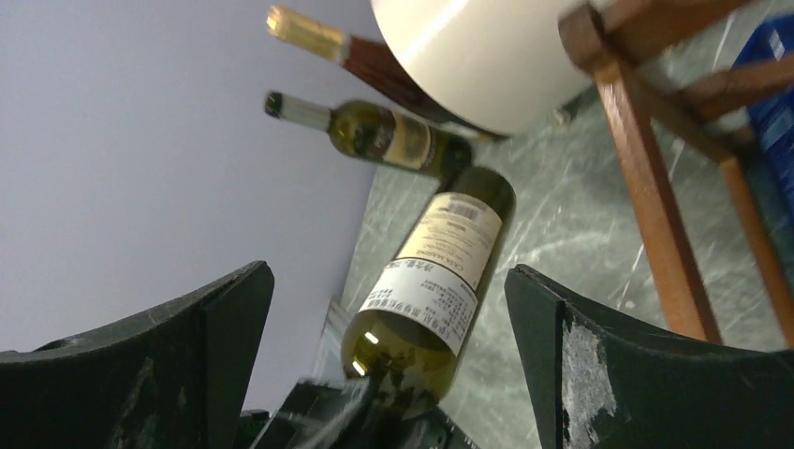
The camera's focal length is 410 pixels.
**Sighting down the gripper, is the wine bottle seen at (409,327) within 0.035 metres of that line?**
no

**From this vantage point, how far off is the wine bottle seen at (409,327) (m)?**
0.225 metres

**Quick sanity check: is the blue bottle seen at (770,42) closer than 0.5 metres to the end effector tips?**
yes

